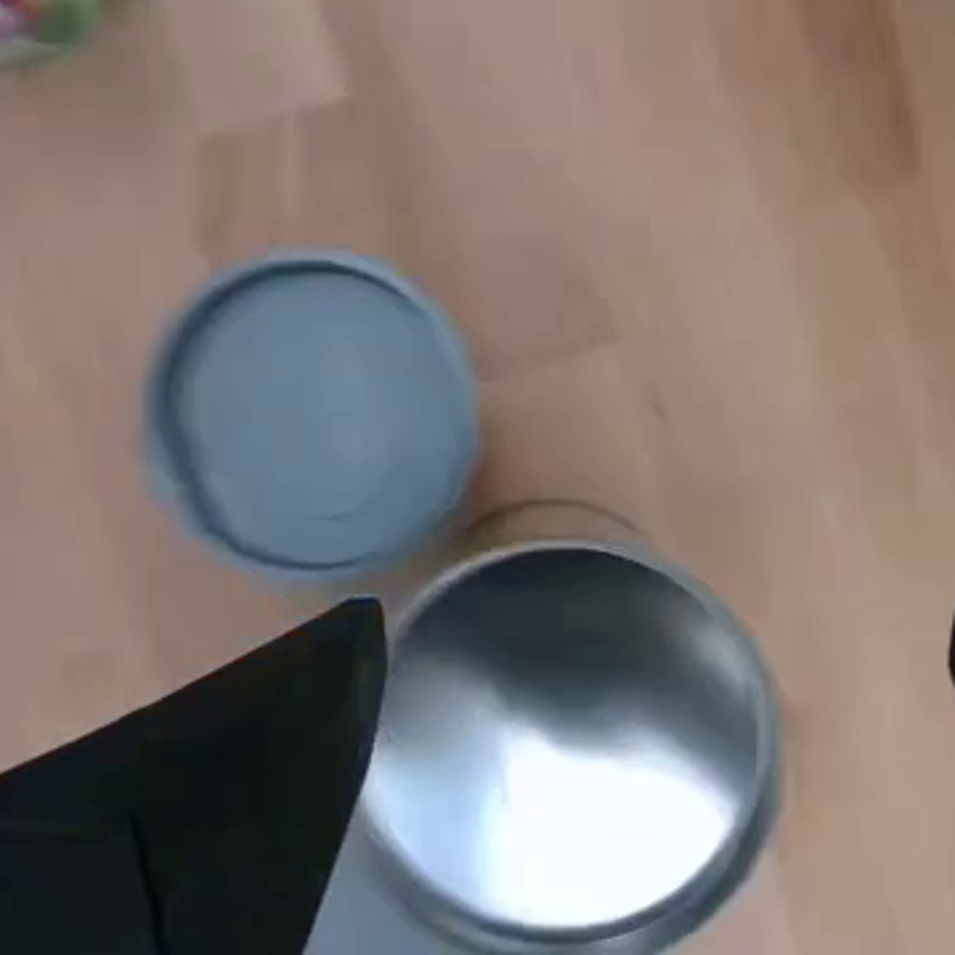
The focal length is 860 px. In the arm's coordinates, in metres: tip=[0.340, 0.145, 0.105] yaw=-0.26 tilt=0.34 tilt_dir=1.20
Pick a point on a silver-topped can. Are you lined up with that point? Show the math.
Silver-topped can: pixel (569, 730)
Where the gripper would land: (662, 597)
Offset right in the picture ≈ -0.015 m
Offset up in the picture ≈ -0.021 m
Picture right, in the arm's axes = (cos(yaw), sin(yaw)) = (cos(-0.26), sin(-0.26)) = (0.966, -0.257)
Picture up, in the arm's axes = (-sin(yaw), cos(yaw)) = (0.257, 0.966)
Move = offset right · picture right + offset up · picture up = -0.015 · (0.966, -0.257) + (-0.021) · (0.257, 0.966) = (-0.020, -0.016) m
Goal = tip + move = (0.340, 0.145) + (-0.020, -0.016) = (0.320, 0.129) m
Distance to move = √((-0.020)² + (-0.016)²) = 0.026 m
Lined up (within 0.02 m)? 0.026 ≥ 0.02, so no
